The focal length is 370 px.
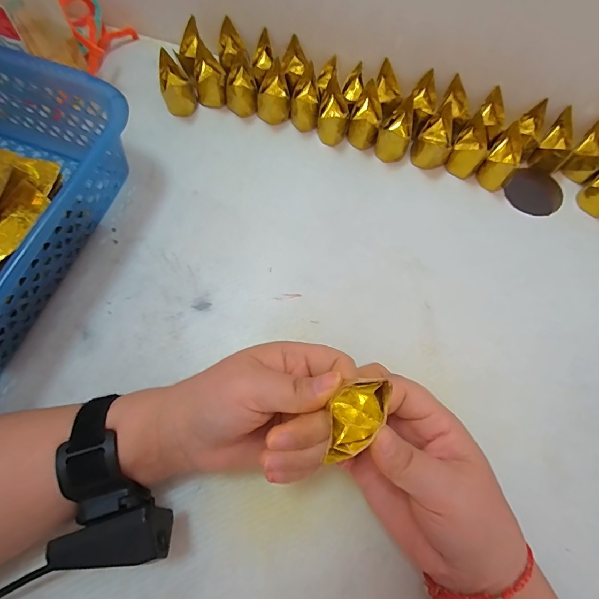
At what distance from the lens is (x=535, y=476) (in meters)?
0.294

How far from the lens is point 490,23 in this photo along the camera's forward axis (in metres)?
0.434

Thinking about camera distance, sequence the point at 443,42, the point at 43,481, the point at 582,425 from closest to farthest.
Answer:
1. the point at 43,481
2. the point at 582,425
3. the point at 443,42

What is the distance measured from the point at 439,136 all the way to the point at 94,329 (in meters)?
0.389

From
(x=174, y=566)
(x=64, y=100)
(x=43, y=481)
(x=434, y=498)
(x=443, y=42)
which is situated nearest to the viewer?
(x=434, y=498)

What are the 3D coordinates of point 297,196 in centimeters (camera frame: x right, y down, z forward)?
(-0.2, -10.5, 37.4)

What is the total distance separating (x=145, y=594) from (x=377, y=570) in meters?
0.168

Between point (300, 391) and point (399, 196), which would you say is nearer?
point (300, 391)

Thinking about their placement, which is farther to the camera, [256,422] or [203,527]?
[203,527]

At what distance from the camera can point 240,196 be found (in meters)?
0.377

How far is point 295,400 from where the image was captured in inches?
8.53

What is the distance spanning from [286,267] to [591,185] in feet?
1.027

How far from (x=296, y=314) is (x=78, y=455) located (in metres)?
0.191

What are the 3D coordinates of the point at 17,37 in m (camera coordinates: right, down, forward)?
(-0.254, -0.237, 0.332)

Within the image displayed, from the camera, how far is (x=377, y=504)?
0.804 feet

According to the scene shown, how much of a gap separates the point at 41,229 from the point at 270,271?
182 mm

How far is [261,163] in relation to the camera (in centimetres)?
38.9

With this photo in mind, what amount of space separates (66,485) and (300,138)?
0.368m

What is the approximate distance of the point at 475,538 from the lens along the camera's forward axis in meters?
0.197

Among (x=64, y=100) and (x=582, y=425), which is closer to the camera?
(x=582, y=425)

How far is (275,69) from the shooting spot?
391 millimetres

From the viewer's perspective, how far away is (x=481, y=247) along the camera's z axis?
0.359m

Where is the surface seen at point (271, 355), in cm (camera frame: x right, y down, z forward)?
(-1.9, 3.7, 24.3)
